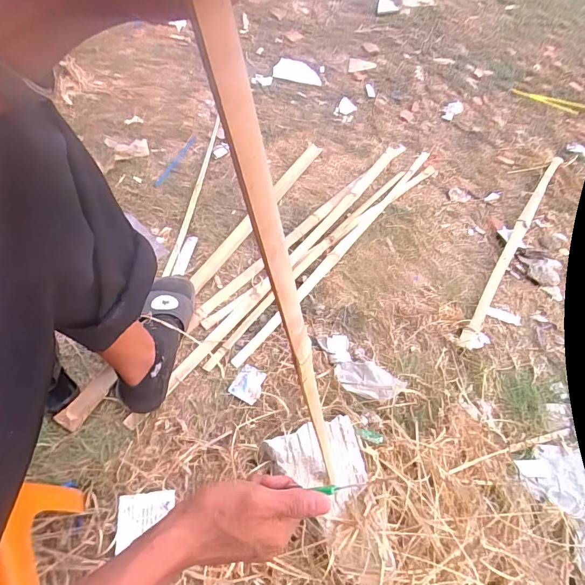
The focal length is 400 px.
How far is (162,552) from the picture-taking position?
0.27 m

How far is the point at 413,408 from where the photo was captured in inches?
26.48

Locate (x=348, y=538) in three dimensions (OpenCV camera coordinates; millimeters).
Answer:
(69, 303, 488)

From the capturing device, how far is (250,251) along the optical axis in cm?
87.5

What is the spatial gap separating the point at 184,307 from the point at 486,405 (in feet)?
1.82

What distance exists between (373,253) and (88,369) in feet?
1.99

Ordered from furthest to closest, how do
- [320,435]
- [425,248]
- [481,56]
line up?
[481,56], [425,248], [320,435]

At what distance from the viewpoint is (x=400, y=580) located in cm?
48.5

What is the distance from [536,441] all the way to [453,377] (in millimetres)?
163

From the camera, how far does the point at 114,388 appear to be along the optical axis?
645 millimetres

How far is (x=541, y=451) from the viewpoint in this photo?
0.66m

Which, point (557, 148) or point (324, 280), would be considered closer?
point (324, 280)

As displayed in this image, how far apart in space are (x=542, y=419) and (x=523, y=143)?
2.877 ft

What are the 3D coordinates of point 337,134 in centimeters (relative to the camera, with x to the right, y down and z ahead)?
(13.1, -46.0, 115.9)

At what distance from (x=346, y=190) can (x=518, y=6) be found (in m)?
1.43

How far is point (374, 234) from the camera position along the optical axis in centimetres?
91.9

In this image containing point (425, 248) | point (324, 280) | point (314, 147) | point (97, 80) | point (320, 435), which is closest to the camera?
point (320, 435)

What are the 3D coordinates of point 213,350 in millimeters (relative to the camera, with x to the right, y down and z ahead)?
(-139, 102, 698)

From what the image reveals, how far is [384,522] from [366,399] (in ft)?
0.61

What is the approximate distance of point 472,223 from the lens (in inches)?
39.39

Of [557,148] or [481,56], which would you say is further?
[481,56]

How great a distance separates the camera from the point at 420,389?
702mm

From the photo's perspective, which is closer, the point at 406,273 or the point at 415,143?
the point at 406,273
